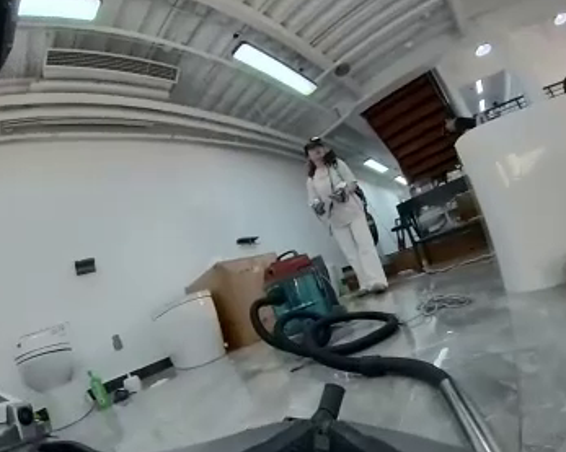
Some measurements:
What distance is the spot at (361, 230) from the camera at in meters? ~2.13m.
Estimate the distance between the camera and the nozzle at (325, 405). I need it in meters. ~0.32m.
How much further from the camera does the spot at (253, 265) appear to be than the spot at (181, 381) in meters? ~0.80m.
